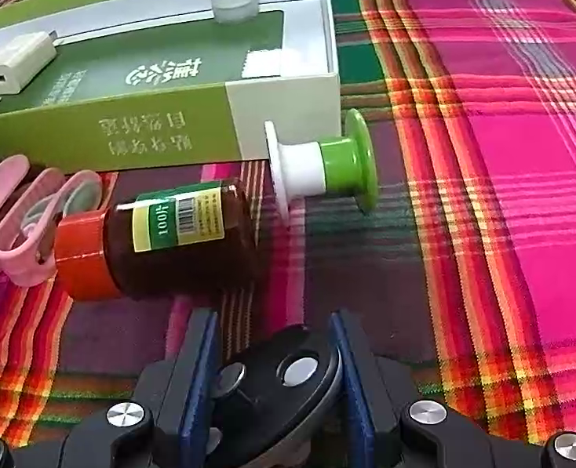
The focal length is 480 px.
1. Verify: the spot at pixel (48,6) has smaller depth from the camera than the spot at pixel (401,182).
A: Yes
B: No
B
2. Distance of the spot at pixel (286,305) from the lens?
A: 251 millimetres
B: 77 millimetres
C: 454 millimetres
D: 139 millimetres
D
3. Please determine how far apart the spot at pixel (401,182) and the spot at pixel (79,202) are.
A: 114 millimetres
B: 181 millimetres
A
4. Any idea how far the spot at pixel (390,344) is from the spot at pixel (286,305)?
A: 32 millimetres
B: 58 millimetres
A
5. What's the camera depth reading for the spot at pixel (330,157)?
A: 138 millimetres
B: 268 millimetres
A
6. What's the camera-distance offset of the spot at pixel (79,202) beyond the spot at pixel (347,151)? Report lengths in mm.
24 millimetres
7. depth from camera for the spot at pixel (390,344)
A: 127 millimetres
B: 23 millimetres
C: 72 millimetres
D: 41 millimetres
A
